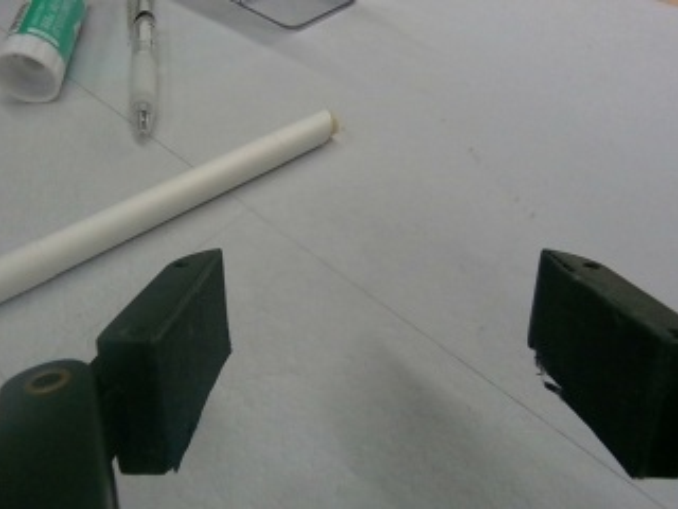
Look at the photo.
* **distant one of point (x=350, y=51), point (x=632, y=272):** point (x=350, y=51)
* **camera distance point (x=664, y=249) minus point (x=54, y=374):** 11 cm
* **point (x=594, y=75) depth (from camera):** 24 cm
